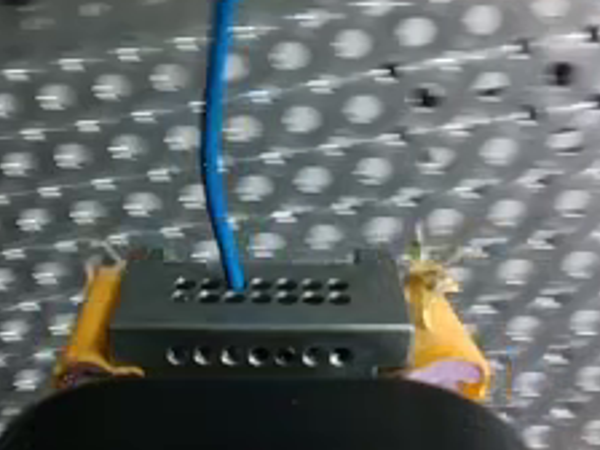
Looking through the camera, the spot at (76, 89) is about 267 mm away.
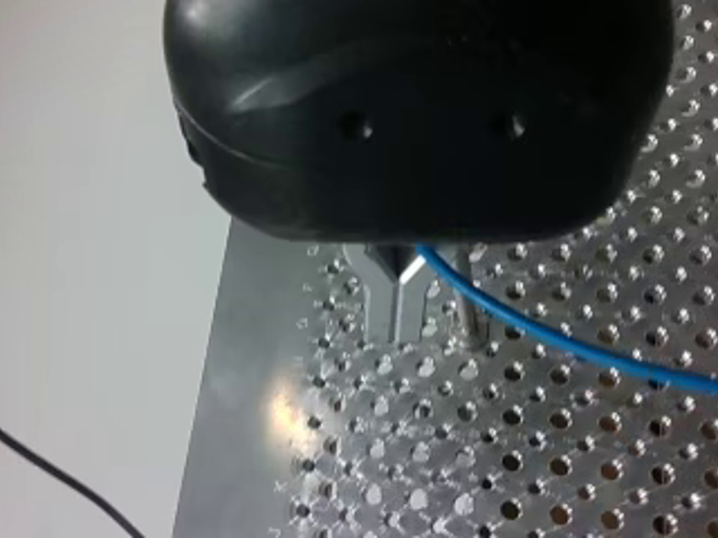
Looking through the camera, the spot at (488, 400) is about 309 mm away.
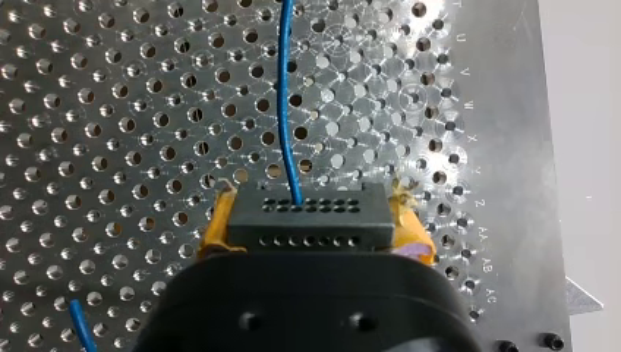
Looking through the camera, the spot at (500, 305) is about 280 mm away.
